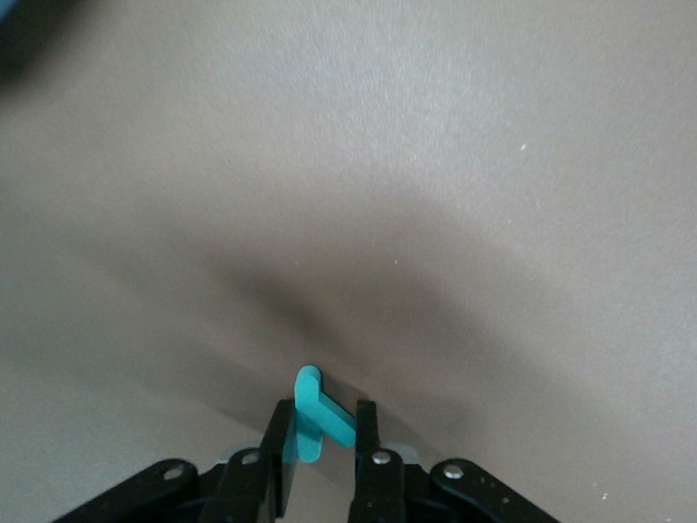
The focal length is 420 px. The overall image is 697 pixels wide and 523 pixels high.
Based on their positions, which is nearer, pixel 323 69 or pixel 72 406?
pixel 323 69

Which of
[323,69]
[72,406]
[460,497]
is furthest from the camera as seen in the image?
[72,406]

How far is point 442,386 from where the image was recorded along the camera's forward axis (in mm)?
155

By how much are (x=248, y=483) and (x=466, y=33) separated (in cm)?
14.3

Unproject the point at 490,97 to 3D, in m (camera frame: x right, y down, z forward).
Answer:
(0.044, -0.054, 0.134)

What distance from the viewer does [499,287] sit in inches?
5.77

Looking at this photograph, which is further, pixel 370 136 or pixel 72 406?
pixel 72 406

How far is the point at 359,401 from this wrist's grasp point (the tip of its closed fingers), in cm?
2.0

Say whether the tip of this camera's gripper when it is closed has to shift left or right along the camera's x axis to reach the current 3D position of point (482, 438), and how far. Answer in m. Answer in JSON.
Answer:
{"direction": "right", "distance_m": 0.060}

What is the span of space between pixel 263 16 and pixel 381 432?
14.9 cm

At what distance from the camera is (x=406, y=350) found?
15.2 cm

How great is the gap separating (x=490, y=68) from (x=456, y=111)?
17 mm

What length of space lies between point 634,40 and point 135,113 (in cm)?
16.0

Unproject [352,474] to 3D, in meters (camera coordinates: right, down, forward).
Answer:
(0.000, 0.081, 0.164)

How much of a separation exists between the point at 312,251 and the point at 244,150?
4.0 cm

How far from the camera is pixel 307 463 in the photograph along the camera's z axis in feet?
0.535

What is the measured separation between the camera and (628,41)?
0.129 m

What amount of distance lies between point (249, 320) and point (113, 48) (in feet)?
0.327

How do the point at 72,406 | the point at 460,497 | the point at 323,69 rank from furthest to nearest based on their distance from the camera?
the point at 72,406 → the point at 323,69 → the point at 460,497

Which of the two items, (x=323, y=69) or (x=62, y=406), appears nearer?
(x=323, y=69)

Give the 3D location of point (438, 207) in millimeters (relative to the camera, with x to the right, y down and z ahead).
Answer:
(29, -20, 142)

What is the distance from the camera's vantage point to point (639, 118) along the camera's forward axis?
133mm

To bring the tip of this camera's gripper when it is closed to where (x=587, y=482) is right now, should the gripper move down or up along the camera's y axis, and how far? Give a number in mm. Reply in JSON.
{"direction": "down", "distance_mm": 21}

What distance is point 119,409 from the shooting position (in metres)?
0.162

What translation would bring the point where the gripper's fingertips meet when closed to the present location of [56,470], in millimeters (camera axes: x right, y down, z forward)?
(-109, 20, 4)

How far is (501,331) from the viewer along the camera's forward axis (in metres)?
0.150

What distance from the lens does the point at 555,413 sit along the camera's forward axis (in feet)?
0.509
